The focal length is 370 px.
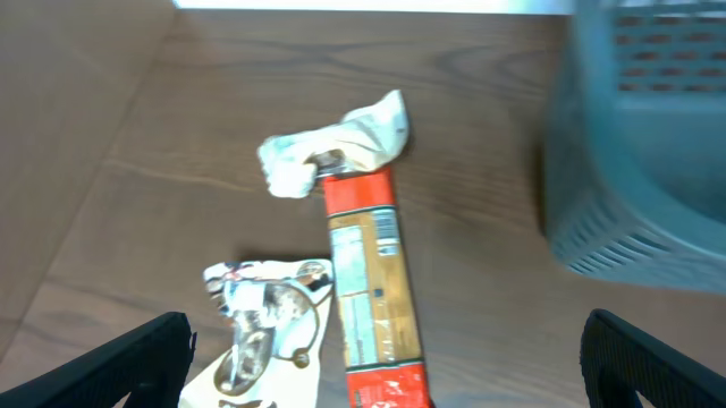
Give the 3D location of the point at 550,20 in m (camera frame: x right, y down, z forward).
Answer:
(0.281, -0.280, 0.555)

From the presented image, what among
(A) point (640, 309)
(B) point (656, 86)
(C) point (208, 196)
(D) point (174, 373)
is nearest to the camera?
(D) point (174, 373)

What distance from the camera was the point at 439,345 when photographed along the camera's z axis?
0.420 m

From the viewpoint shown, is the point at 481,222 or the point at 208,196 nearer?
the point at 481,222

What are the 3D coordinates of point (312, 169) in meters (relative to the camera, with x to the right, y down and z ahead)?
(-0.070, -0.046, 0.485)

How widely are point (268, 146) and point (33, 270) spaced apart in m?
0.389

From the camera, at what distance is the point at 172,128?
24.01 inches

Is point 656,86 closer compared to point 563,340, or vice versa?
point 563,340

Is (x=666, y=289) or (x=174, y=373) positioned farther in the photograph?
(x=666, y=289)

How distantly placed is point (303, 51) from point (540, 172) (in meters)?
0.422

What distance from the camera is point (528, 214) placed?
17.95 inches

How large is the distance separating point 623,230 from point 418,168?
0.978 ft

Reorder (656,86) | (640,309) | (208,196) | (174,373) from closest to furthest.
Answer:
(174,373)
(640,309)
(656,86)
(208,196)

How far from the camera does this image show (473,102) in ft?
1.727

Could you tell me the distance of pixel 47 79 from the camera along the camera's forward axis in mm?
521

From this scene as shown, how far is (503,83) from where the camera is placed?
1.738ft

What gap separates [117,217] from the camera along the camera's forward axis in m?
0.564

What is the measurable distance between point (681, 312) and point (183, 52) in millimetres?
830

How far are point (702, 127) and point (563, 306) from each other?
268mm

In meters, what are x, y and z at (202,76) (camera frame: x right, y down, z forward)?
(-0.286, -0.225, 0.642)

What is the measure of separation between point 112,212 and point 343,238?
1.264 feet

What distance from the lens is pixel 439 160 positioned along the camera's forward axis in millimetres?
503

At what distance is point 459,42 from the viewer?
57.0 cm
